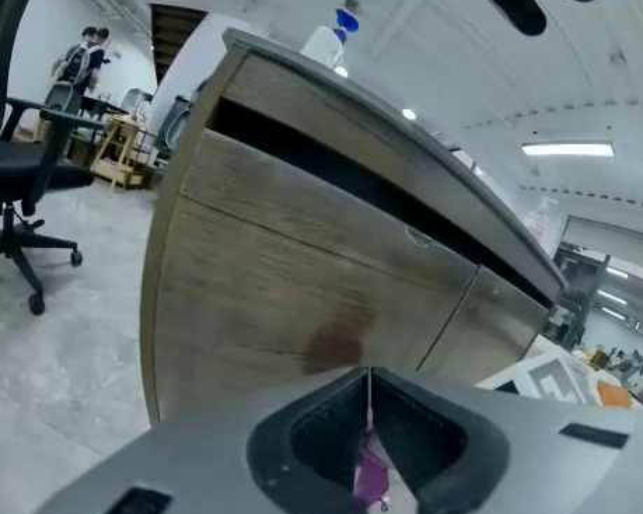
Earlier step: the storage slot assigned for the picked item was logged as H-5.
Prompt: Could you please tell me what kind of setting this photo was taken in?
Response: It looks like an indoor office or workshop space with a pale grey floor.

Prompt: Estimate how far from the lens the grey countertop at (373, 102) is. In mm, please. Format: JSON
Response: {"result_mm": 168}

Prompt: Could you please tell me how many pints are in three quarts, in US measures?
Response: There are six US pints in three US quarts.

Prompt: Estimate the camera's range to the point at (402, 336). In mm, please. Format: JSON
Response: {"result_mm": 266}

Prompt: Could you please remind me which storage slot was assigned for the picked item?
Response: The assigned storage slot was H-5.

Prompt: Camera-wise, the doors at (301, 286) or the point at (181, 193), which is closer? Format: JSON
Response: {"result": "point at (181, 193)"}

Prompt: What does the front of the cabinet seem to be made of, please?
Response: It seems to be made of wood or a wood-grain laminate.

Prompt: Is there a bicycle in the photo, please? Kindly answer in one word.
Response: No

